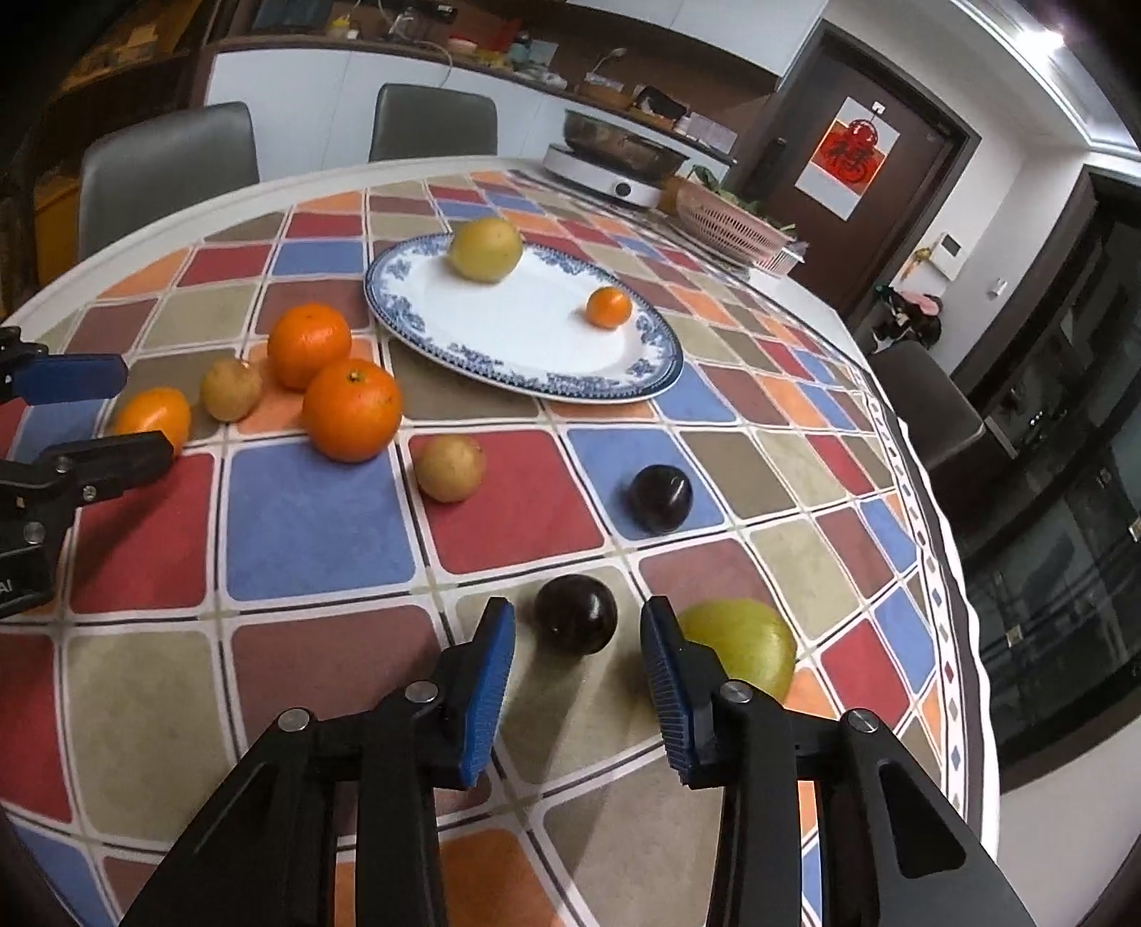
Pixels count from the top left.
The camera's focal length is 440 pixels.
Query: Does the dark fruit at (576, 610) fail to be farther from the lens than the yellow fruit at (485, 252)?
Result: Yes.
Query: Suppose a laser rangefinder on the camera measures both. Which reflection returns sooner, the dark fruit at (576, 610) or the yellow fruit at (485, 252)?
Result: The dark fruit.
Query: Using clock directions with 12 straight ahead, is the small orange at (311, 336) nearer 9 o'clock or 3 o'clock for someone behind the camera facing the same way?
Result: 9 o'clock.
